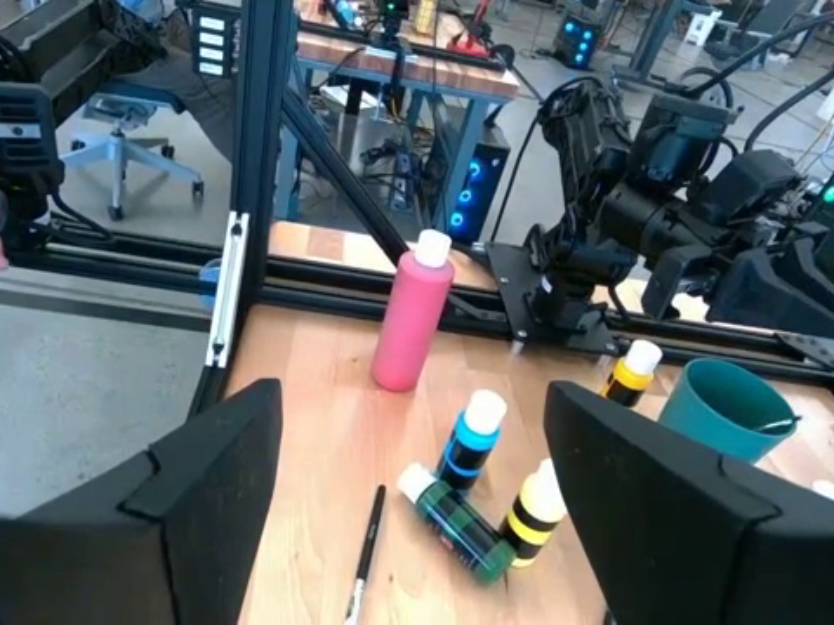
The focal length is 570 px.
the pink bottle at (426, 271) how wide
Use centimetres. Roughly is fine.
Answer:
5 cm
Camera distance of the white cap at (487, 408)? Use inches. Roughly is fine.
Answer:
16 in
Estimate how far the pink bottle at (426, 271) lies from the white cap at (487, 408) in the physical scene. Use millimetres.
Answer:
128 mm
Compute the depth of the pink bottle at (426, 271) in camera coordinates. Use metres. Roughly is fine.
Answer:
0.48 m
